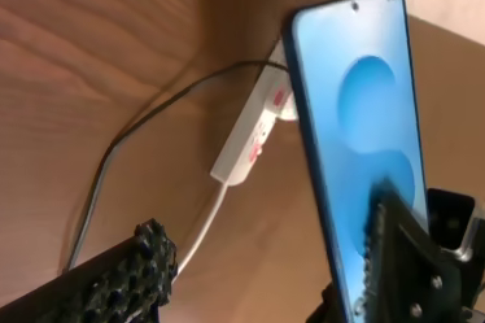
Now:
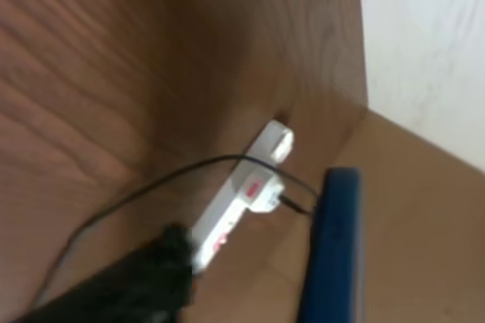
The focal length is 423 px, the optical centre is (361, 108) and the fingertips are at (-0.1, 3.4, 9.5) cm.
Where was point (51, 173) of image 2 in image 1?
[58, 92]
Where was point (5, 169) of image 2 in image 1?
[7, 91]
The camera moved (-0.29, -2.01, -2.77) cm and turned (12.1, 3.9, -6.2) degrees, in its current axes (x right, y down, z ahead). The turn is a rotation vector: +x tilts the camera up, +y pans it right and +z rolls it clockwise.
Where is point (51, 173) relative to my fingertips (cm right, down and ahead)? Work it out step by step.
Match in image 1: (58, 92)
Lens distortion: small
Corrected for the turn = (58, 92) rotated by (-12.1, -3.9, 6.2) degrees = (9, 147)
Parallax in x = 9 - 51 = -42 px
Pixels from centre = 9 - 361 = -352 px
Depth = (focal length × move right - pixels from centre × move ahead) / parallax = (423 × (-0.29) - (-352) × (-2.77)) / (-42) = (-122.67 - 975.04) / (-42) = -1097.71 / (-42) = 26.1 cm
Right of the camera ≈ -19.4 cm
Down from the camera ≈ 4.1 cm
Offset = (right, down, depth) - fingertips = (-19.4, 4.1, 26.1) - (-0.1, 3.4, 9.5) = (-19.3, 0.7, 16.6) cm
Between the fingers? no
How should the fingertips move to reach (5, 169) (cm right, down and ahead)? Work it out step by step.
Match in image 1: (7, 91)
Lens distortion: small
Corrected for the turn = (7, 91) rotated by (-12.1, -3.9, 6.2) degrees = (-47, 140)
Parallax in x = -47 - 5 = -52 px
Pixels from centre = -47 - 361 = -408 px
Depth = (focal length × move right - pixels from centre × move ahead) / parallax = (423 × (-0.29) - (-408) × (-2.77)) / (-52) = (-122.67 - 1130.16) / (-52) = -1252.83 / (-52) = 24.1 cm
Right of the camera ≈ -20.6 cm
Down from the camera ≈ 3.5 cm
Offset = (right, down, depth) - fingertips = (-20.6, 3.5, 24.1) - (-0.1, 3.4, 9.5) = (-20.5, 0.1, 14.6) cm
Between the fingers? no
